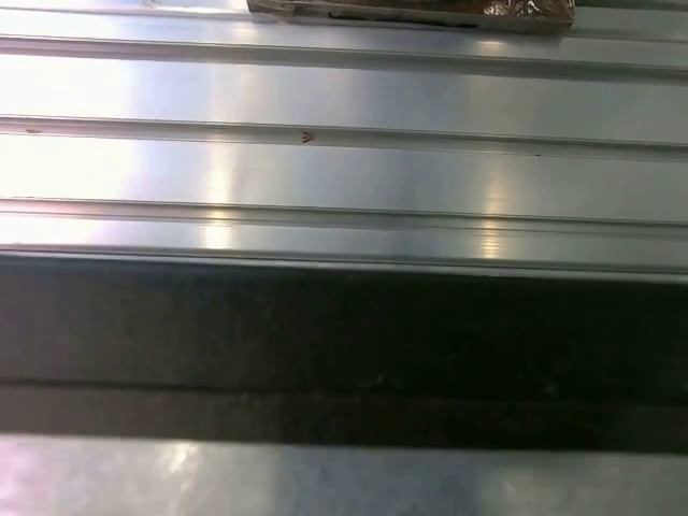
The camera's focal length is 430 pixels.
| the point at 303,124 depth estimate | 8.1 in |
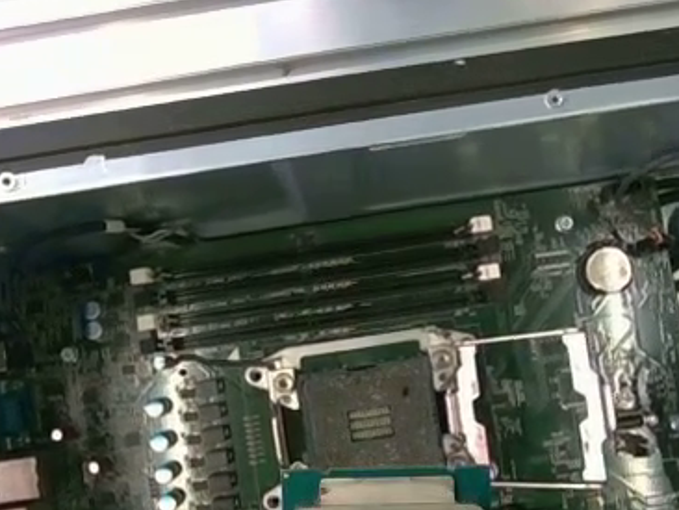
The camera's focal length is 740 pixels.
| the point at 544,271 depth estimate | 12.9 in |
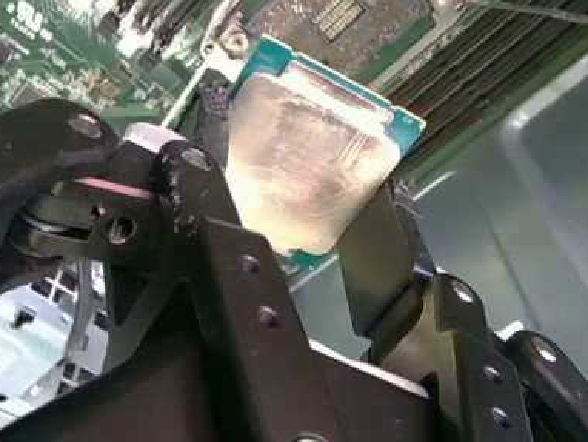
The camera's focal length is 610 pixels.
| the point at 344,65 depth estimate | 10.3 in |
